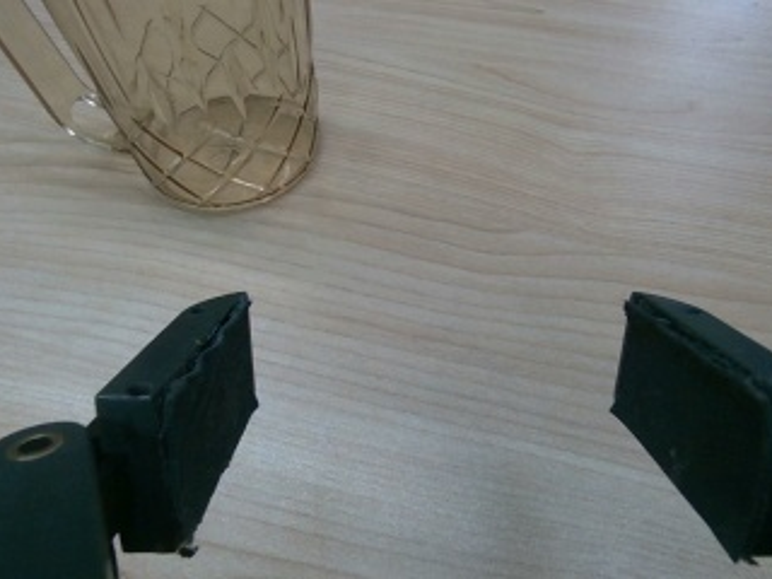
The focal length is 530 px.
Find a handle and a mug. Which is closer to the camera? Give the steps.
Handle: at (54, 88), depth ≈ 18.9 cm
Mug: at (196, 66), depth ≈ 15.1 cm
Depths: 15.1 < 18.9
Closer to the camera: mug
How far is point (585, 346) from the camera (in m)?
0.162
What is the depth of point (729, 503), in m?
0.070
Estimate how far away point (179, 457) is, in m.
0.068
